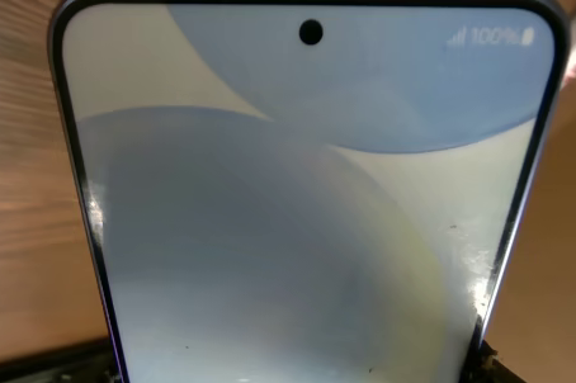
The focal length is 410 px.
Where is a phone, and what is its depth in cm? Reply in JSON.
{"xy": [305, 137], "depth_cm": 6.3}
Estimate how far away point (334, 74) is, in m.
0.059
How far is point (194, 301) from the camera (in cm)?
7.7
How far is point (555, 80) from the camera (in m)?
0.060
